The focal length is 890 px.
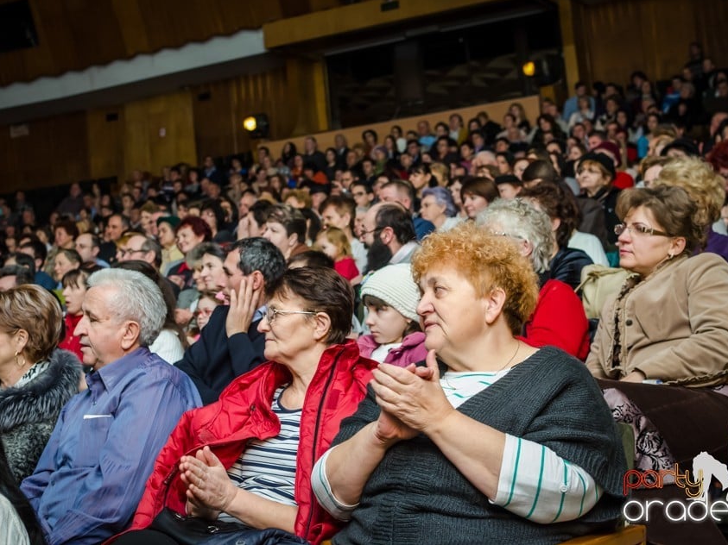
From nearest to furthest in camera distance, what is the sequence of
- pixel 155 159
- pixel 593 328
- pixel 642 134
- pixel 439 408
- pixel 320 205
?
pixel 439 408 → pixel 593 328 → pixel 320 205 → pixel 642 134 → pixel 155 159

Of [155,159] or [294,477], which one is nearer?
[294,477]

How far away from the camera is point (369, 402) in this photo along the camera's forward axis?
196 cm

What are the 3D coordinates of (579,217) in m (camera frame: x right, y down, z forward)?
(0.90, -0.23, 3.70)

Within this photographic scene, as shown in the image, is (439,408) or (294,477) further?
(294,477)

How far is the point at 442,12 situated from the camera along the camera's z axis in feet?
39.0

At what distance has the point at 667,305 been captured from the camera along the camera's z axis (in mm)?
2734

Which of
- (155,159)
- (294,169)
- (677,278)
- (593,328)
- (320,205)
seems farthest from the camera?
(155,159)

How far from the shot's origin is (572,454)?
170cm

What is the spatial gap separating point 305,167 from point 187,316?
6.46 metres

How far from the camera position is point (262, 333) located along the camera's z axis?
3.15 meters

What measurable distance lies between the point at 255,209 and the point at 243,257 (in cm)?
172

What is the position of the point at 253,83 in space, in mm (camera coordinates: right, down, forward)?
(-1781, -3054, 14292)

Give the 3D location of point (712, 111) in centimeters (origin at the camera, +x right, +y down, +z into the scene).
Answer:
(363, -168, 926)

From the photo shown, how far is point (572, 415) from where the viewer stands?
172 centimetres

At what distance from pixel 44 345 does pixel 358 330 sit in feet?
4.61

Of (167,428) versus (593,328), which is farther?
(593,328)

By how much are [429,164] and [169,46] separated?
7028 mm

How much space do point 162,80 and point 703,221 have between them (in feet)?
39.6

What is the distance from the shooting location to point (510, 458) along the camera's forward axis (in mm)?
1647

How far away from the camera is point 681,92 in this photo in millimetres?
9704

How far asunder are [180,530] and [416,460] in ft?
2.25

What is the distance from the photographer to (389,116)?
13320 mm
